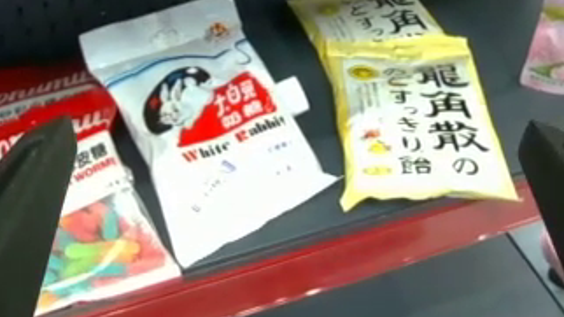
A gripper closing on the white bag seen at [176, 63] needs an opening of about twelve centimetres.
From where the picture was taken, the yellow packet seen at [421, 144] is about forty-four centimetres away.
